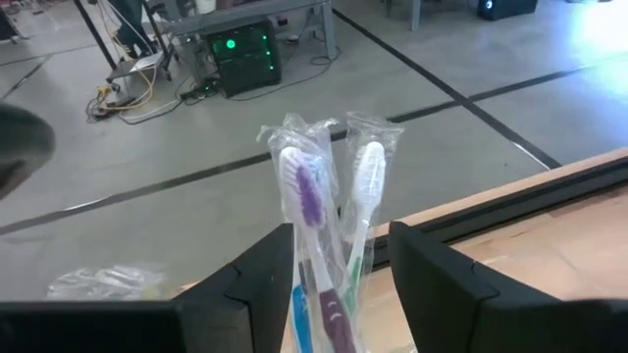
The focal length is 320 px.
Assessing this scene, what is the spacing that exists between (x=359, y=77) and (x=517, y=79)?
3.728ft

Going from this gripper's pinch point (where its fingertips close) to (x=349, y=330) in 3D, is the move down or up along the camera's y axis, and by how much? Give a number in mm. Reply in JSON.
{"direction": "down", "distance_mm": 48}

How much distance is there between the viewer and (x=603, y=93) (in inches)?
76.72

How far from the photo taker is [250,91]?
2.70m

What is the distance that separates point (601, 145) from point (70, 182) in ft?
10.17

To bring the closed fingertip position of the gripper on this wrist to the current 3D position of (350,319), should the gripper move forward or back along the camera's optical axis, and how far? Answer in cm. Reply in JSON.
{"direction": "forward", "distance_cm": 3.1}

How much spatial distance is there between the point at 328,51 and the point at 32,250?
102.42 inches

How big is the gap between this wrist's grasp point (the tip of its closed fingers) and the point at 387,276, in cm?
17.4

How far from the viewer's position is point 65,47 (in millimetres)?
4176

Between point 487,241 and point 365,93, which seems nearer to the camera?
point 487,241

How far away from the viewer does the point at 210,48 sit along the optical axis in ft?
8.12

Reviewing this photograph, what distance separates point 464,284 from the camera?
0.209ft

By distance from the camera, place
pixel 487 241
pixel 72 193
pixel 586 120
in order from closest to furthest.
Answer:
pixel 487 241, pixel 586 120, pixel 72 193

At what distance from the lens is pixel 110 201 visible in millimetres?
1847

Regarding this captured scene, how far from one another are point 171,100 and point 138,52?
1.01 metres

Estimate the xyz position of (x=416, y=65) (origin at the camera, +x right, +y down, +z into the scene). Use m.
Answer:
(0.828, -0.942, 2.609)

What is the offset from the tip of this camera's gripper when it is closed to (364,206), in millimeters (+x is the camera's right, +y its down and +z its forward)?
(12, -7, 33)

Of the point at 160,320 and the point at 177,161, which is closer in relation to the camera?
the point at 160,320

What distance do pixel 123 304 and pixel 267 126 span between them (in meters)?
2.24

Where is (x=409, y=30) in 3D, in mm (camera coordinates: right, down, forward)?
(957, -1519, 3228)

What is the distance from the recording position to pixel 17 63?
13.187 feet

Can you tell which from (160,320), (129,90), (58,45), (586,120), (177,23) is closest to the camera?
(160,320)

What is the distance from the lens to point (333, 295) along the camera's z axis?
136 millimetres

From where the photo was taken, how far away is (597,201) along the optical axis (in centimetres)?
29.4

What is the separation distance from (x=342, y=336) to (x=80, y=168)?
259.7cm

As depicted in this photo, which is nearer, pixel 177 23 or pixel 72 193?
pixel 72 193

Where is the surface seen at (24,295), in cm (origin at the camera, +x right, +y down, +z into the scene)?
(-132.7, 52.9, 142.9)
